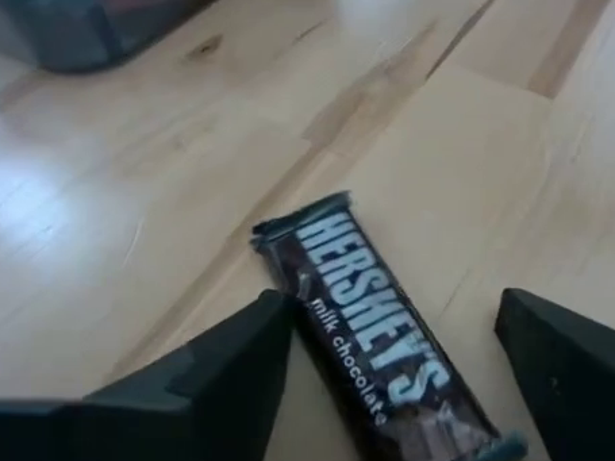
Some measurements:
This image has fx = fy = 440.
Question: Length of the straight line joining point x=391, y=226 and point x=302, y=262? Report lengths in mm. Reply in plain English.
Answer: A straight line from point x=391, y=226 to point x=302, y=262 would be 26 mm long.

Question: Tell me the distance between the camera and point x=261, y=394. Report lengths in mm. Reply in plain English.
Answer: Measured from the camera, point x=261, y=394 is 80 mm away.

Question: How much distance separates the camera from point x=525, y=38? Report lengths in mm. Reply in plain English.
Answer: Measured from the camera, point x=525, y=38 is 146 mm away.

Question: What's the distance to point x=130, y=73 from the camera position? Report lengths in mm. Reply in plain English.
Answer: Point x=130, y=73 sits 154 mm from the camera.

Question: Point x=391, y=226 vs point x=358, y=368: is the first one nearer the camera?
Answer: no

Question: Work out how far point x=81, y=338 is from the camera's viewpoint. Report lengths in mm. Reply in plain English.
Answer: Along the camera's viewing axis, point x=81, y=338 is 104 mm out.

Question: How much distance lies between point x=261, y=394 and point x=358, y=368, point to point? Report lengths in mm. Reply in plain English.
Answer: The real-world distance between point x=261, y=394 and point x=358, y=368 is approximately 18 mm.

